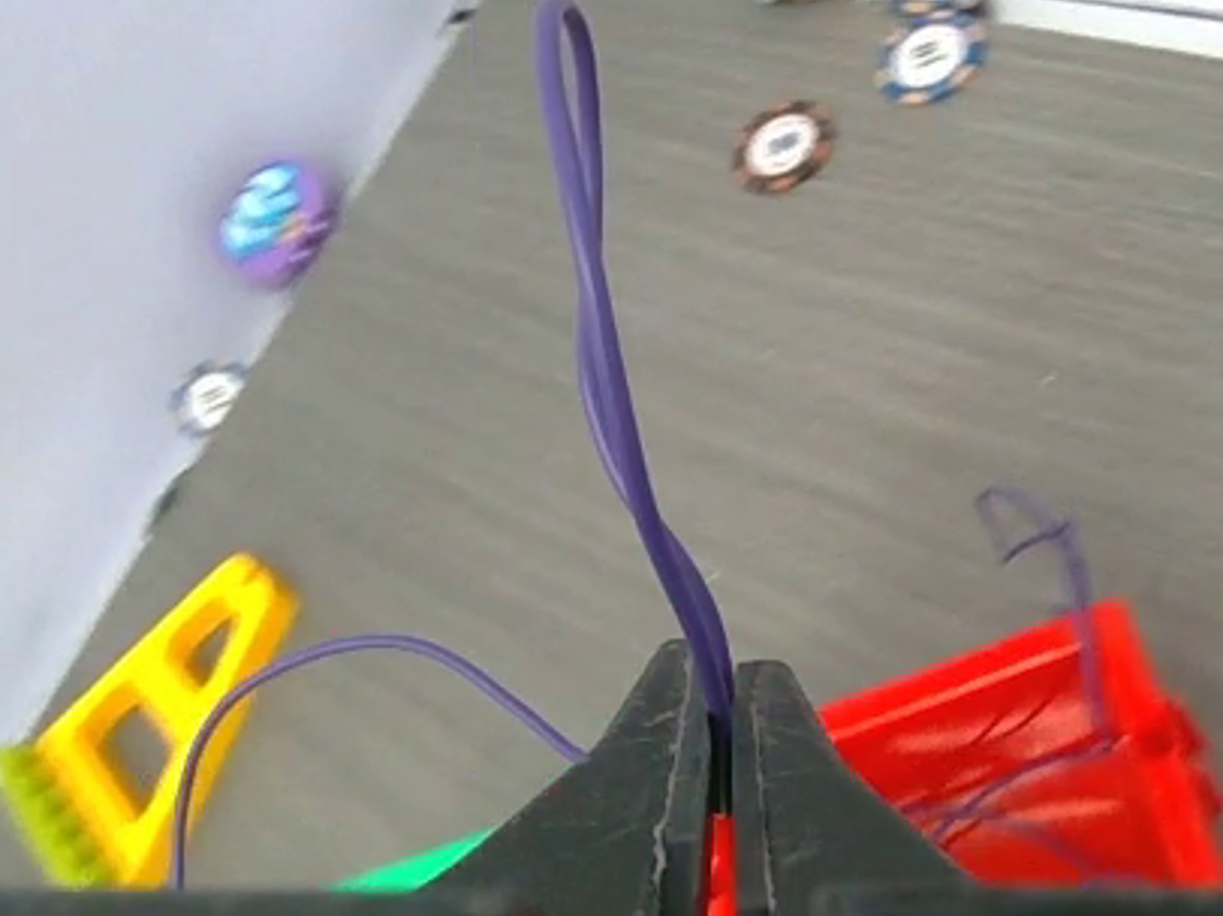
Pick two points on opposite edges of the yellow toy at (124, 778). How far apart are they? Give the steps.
Physical size ≈ 11.9 cm
Edges: (34, 853), (275, 653)
Size in the image = √((275 − 34)² + (853 − 653)²) = 313 px
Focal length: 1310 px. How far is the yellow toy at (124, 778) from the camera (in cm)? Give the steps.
Distance = focal length × physical size / size in the image = 1310 × 11.9 / 313 = 49.8 cm
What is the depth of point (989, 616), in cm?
39.2
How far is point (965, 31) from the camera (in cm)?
47.3
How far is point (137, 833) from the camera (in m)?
0.497
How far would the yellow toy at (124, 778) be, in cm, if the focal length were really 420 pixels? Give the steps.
Distance = focal length × physical size / size in the image = 420 × 11.9 / 313 = 16.0 cm
